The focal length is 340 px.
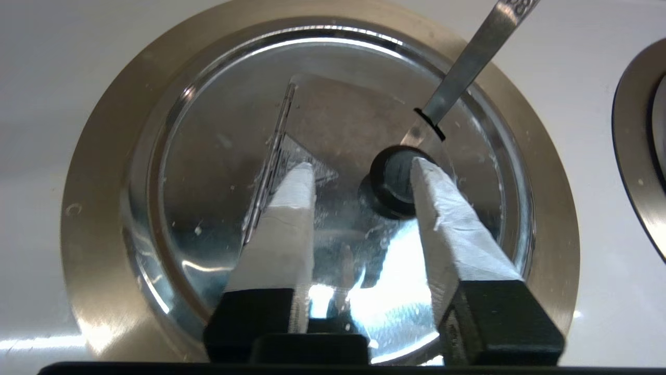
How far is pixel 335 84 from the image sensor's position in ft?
0.774

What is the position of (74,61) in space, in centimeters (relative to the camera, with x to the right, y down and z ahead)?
(-16.4, -8.4, 21.2)

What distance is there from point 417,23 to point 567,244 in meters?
0.193

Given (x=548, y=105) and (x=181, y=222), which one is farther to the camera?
(x=548, y=105)

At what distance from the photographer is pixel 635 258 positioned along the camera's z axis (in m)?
0.222

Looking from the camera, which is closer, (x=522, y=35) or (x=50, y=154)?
(x=50, y=154)

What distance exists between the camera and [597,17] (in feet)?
1.008

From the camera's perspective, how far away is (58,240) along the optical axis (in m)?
0.171

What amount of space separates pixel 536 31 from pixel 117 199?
34.7 cm

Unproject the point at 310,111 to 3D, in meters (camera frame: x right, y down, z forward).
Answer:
(-0.015, -0.054, 0.224)

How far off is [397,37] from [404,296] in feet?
0.616

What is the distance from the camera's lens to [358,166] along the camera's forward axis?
214mm

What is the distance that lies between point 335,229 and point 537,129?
17.5 centimetres

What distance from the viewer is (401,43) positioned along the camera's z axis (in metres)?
0.254

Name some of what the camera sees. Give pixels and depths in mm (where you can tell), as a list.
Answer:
- black knob [392,179]: 191 mm
- stainless lid [228,156]: 204 mm
- hook-tipped ladle handle [467,57]

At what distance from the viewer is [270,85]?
227mm

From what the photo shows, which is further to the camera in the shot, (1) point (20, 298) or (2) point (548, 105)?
(2) point (548, 105)

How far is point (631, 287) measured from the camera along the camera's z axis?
0.701 feet
